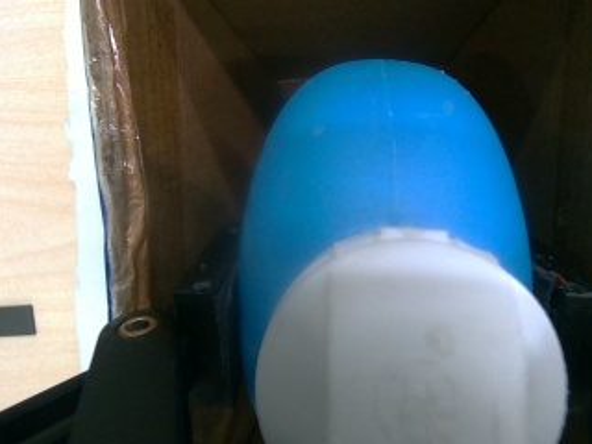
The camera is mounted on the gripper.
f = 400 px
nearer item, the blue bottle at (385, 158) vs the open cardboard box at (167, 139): the blue bottle
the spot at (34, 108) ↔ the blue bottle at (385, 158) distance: 28.1 centimeters
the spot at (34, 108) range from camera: 27.4 centimeters
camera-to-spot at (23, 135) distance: 27.8 centimeters
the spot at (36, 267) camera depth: 28.6 centimeters
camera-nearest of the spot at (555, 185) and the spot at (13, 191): the spot at (555, 185)
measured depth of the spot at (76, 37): 25.1 centimeters
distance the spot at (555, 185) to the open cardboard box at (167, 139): 8.7 centimeters
